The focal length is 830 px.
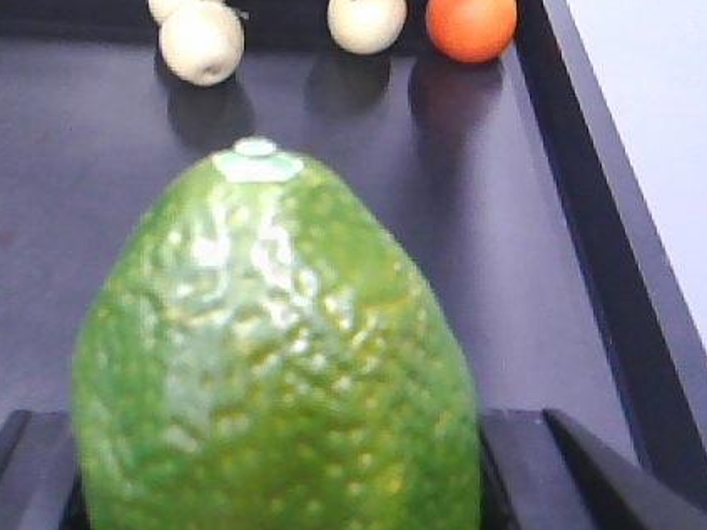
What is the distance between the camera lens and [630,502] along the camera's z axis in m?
0.093

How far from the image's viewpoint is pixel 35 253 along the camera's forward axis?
0.638 metres

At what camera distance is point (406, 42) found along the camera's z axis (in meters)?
0.894

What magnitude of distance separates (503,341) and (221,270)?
54.0 cm

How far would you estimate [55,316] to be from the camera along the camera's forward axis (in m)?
0.597

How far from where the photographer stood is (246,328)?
3.79 inches

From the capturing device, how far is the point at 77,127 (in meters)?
0.748

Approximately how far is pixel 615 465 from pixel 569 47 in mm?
747

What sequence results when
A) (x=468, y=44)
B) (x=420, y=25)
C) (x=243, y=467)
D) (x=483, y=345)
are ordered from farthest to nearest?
(x=420, y=25), (x=468, y=44), (x=483, y=345), (x=243, y=467)

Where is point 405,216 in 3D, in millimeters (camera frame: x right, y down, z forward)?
(44, -41, 707)

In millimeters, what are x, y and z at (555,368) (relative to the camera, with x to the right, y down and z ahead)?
(144, 74, 610)

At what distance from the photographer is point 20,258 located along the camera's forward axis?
632 mm

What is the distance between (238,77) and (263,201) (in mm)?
749

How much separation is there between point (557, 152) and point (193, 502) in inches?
28.19

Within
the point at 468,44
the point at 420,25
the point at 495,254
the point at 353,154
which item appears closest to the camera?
the point at 495,254

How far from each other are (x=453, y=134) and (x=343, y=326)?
0.710 m

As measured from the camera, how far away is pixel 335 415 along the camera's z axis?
0.095 metres

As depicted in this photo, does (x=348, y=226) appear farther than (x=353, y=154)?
No

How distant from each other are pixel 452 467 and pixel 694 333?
50.1cm

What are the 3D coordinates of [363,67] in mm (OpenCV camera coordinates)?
(10, -205, 857)

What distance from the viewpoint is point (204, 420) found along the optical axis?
0.093m

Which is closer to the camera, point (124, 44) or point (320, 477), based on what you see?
point (320, 477)

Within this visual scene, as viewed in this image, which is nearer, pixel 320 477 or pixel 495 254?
pixel 320 477
